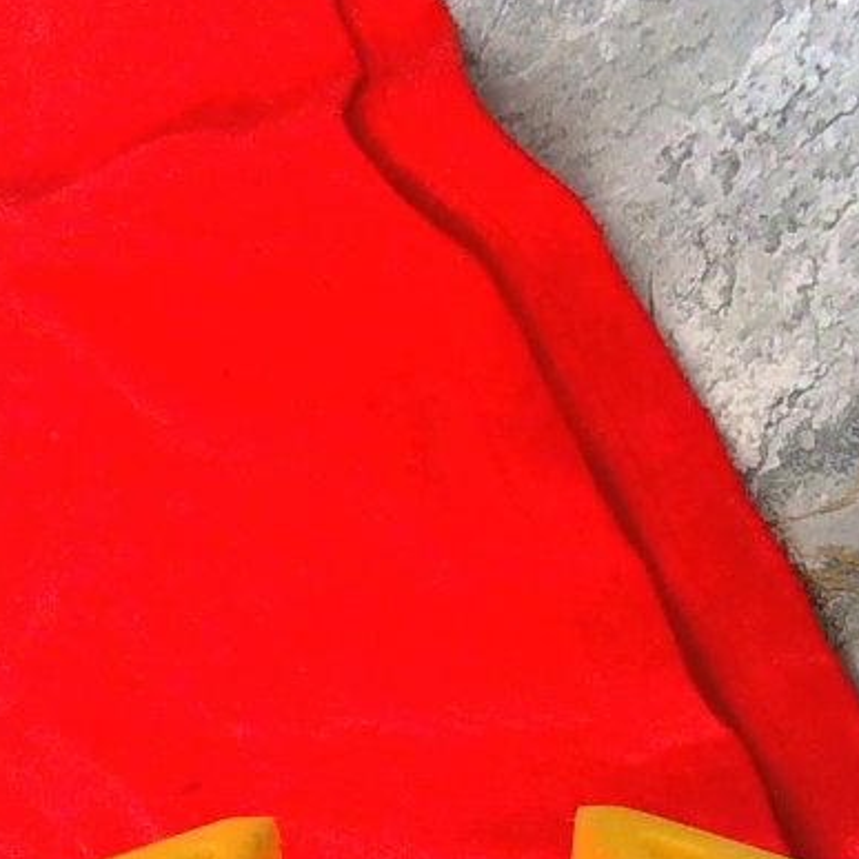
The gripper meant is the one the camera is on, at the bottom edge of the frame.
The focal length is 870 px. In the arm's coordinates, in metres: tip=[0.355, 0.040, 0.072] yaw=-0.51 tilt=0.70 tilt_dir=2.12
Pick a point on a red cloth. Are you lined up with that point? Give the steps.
Red cloth: pixel (205, 445)
Going straight down, the gripper lands at: (633, 711)
Gap right in the image ≈ -0.096 m
Gap up in the image ≈ 0.042 m
Image right, in the arm's axes = (cos(yaw), sin(yaw)) = (cos(-0.51), sin(-0.51)) = (0.873, -0.488)
Image up, in the arm's axes = (-sin(yaw), cos(yaw)) = (0.488, 0.873)
Move = gap right · image right + gap up · image up = -0.096 · (0.873, -0.488) + 0.042 · (0.488, 0.873) = (-0.063, 0.084) m
Target = tip + move = (0.355, 0.040) + (-0.063, 0.084) = (0.292, 0.124) m
Length of the move = √((-0.063)² + 0.084²) = 0.105 m
Lined up (within 0.02 m)? 0.105 ≥ 0.02, so no
